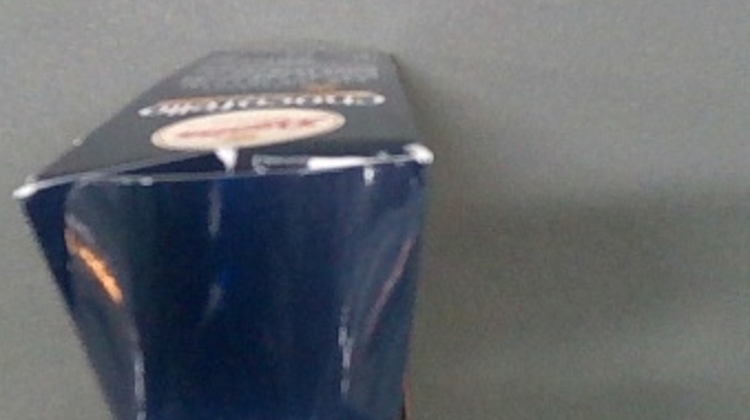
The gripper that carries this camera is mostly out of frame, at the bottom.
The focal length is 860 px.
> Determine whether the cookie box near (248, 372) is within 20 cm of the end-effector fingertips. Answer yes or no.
Yes
